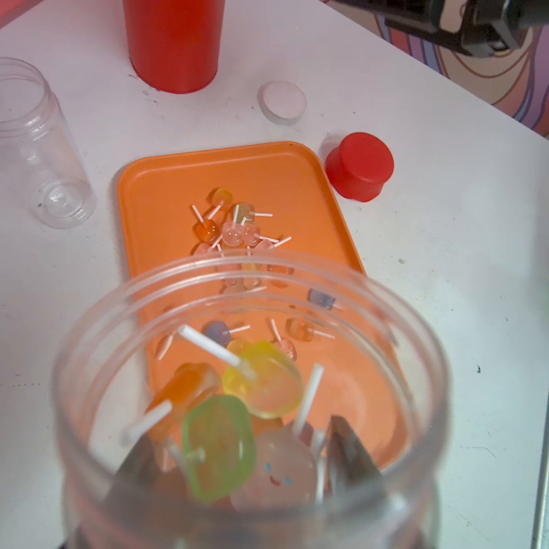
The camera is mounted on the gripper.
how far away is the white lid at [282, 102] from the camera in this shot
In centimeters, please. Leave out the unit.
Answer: 38
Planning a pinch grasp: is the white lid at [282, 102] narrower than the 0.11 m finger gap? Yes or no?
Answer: yes
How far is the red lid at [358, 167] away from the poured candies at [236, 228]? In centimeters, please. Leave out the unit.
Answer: 15
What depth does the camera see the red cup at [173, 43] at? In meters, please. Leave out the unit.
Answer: 0.32
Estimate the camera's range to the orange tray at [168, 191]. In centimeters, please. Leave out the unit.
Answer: 31
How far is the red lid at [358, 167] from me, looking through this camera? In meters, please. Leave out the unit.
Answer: 0.33
